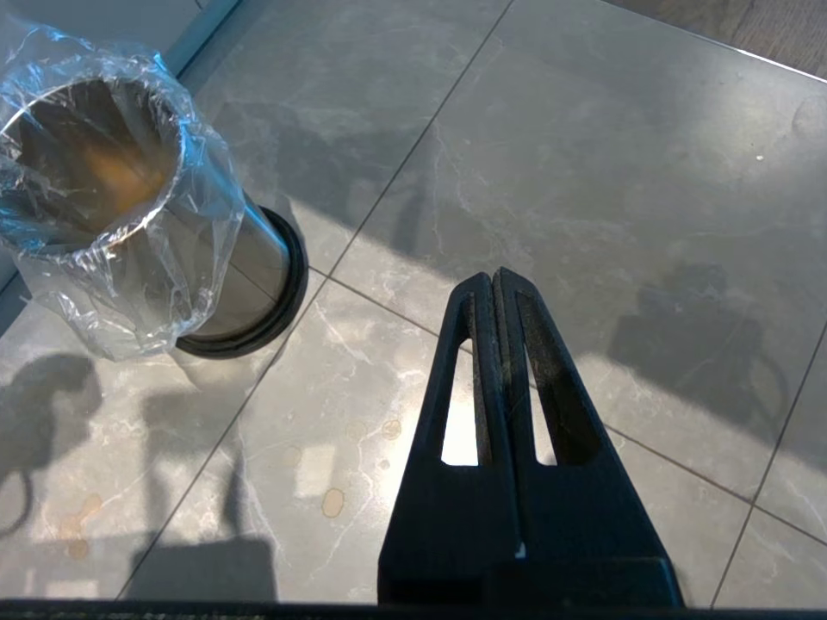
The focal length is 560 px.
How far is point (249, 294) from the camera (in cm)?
67.7
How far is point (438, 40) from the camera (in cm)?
86.4
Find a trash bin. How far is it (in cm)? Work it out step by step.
Position in the image: (164, 263)
Edges: (31, 289), (222, 140)
Size in pixels = √((222 - 31)² + (289 - 140)²) = 242 px
Physical size ≈ 22.3 cm
Distance = focal length × physical size / size in pixels = 560 × 22.3 / 242 = 51.6 cm
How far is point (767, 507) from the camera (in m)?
0.630
